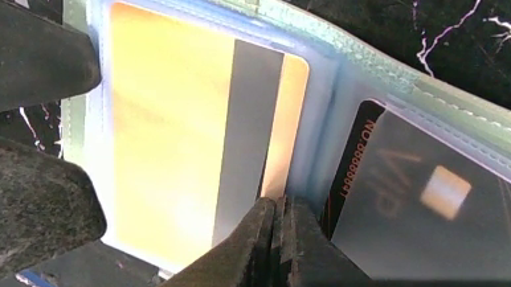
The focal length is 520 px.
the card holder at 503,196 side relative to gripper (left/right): right
